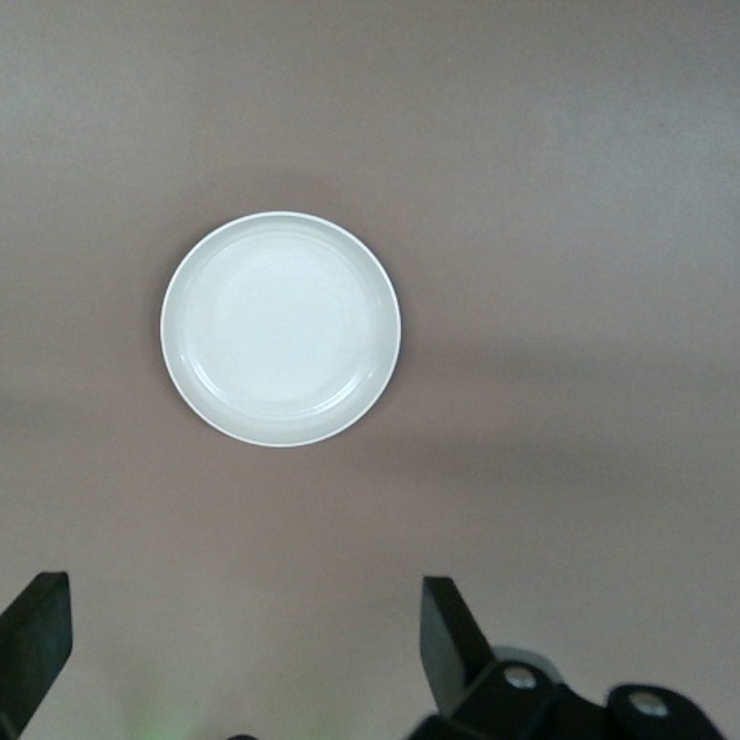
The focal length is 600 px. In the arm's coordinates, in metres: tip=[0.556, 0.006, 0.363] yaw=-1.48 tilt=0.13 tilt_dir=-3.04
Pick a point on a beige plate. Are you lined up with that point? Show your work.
Beige plate: at (282, 327)
Spot straight below the gripper: (272, 337)
Error right in the image ≈ 0.010 m
Error up in the image ≈ 0.008 m
Image right, in the arm's axes = (cos(yaw), sin(yaw)) = (cos(-1.48), sin(-1.48)) = (0.091, -0.996)
Image up, in the arm's axes = (-sin(yaw), cos(yaw)) = (0.996, 0.091)
Move = error right × image right + error up × image up = 0.010 × (0.091, -0.996) + 0.008 × (0.996, 0.091) = (0.009, -0.009) m
New position = tip + move = (0.556, 0.006) + (0.009, -0.009) = (0.565, -0.003) m
Length of the move = √(0.009² + (-0.009)²) = 0.013 m
Lined up (within 0.02 m)? 0.013 < 0.02, so yes
